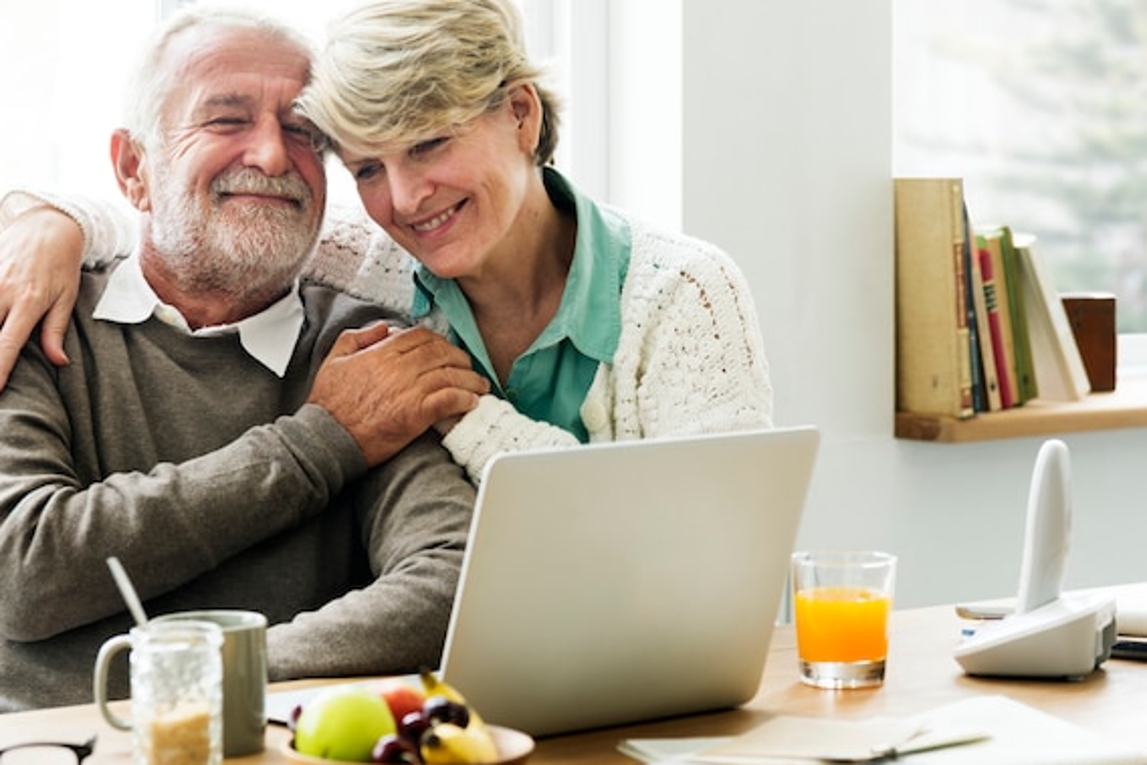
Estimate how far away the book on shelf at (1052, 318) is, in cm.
415.3
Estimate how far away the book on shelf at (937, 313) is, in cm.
392.0
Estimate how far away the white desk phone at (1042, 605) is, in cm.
239.4
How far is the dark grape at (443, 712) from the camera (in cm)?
200.6
